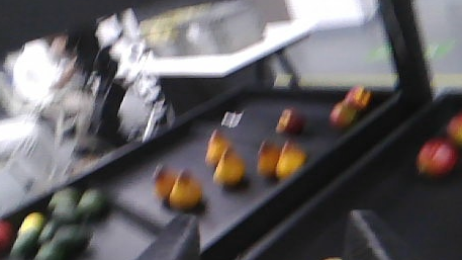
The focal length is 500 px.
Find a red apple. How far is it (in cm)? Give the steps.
Pixel: (439, 155)
Edges: (418, 157), (457, 157)
Size in pixels = 457 − 418 = 39 px
Actual size ≈ 7.7 cm
Distance = focal length × actual size ÷ size in pixels = 500 × 7.7 ÷ 39 = 98.7 cm
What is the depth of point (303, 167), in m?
1.108
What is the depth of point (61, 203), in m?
1.336
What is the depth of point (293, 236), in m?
0.919
